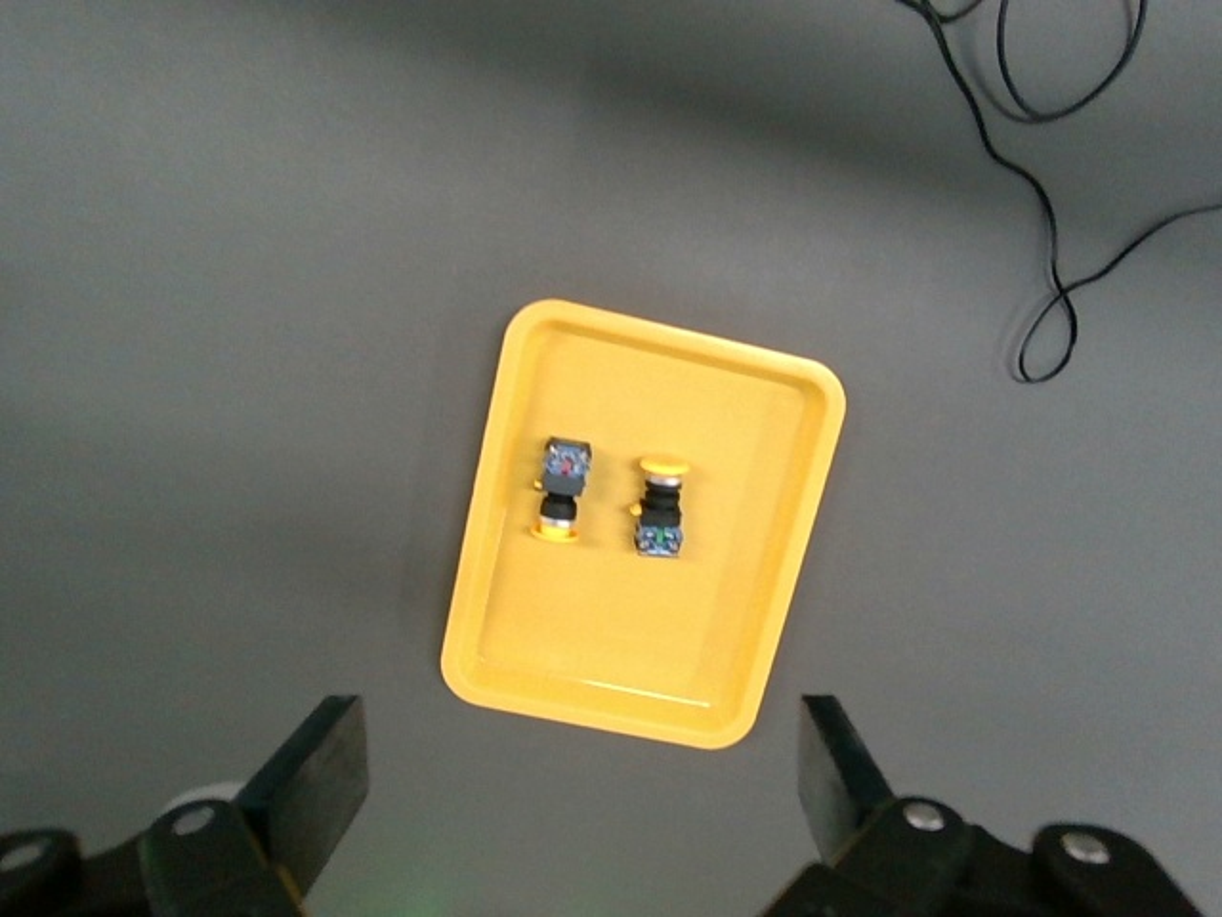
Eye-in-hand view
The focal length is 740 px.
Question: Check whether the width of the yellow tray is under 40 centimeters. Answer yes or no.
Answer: yes

